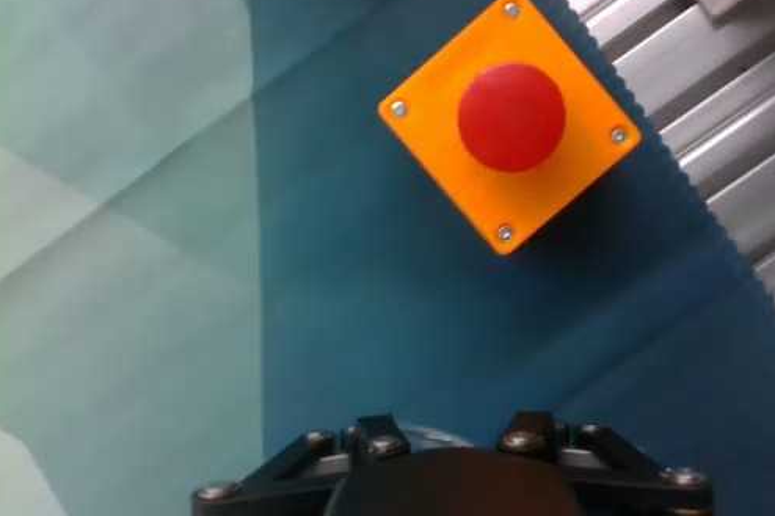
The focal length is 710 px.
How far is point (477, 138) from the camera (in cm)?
25.5
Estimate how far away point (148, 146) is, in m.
0.342
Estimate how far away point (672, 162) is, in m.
0.337
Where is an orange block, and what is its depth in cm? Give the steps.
Location: (512, 154)
Opposite edges: (444, 47), (573, 197)
Apparent size = √((573 - 444)² + (197 - 47)²) = 198 px
Physical size ≈ 7.7 cm
Depth = focal length × physical size / apparent size = 710 × 7.7 / 198 = 27.6 cm
